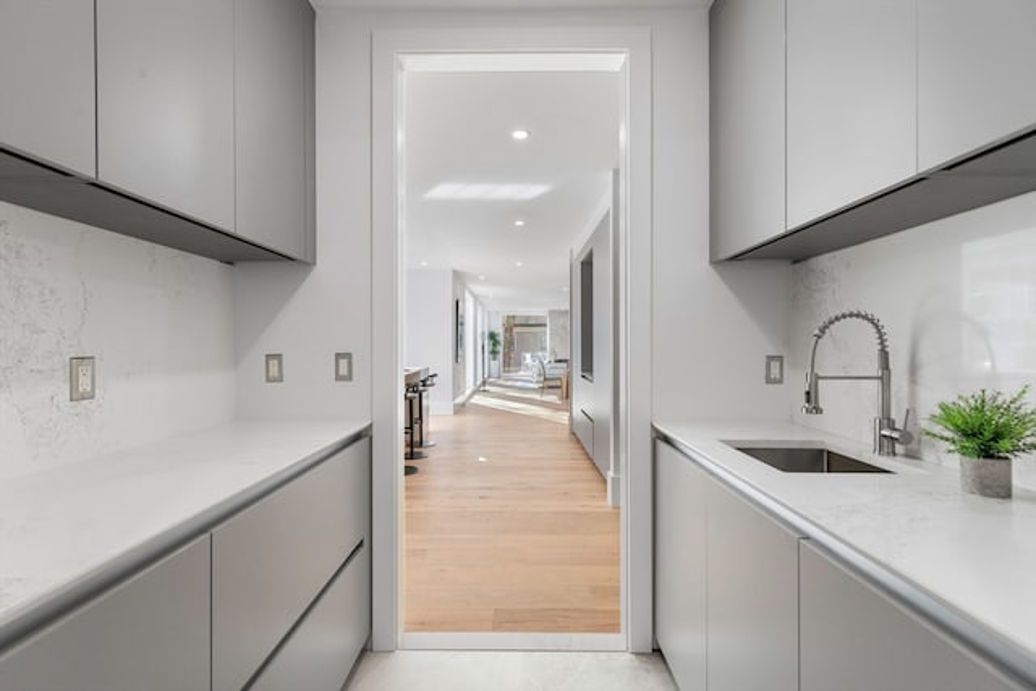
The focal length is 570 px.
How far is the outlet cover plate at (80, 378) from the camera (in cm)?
143.5
